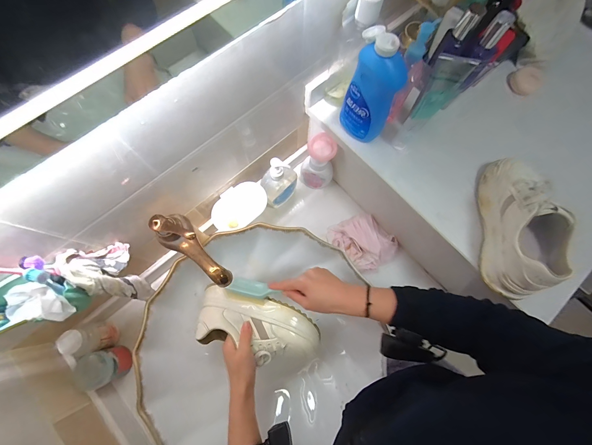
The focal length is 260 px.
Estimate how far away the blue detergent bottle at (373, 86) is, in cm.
45.5
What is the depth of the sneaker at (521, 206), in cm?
44.1
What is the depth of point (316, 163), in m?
0.627
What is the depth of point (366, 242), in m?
0.671
